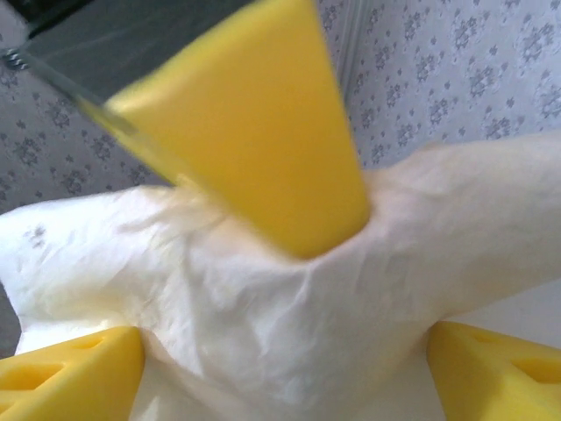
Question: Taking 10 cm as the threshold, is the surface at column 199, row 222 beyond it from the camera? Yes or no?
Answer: no

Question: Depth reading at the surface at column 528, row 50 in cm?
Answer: approx. 49.1 cm

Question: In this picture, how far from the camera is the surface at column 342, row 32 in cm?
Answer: approx. 74.6 cm

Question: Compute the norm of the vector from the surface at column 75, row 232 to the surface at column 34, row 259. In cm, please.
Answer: approx. 1.4 cm

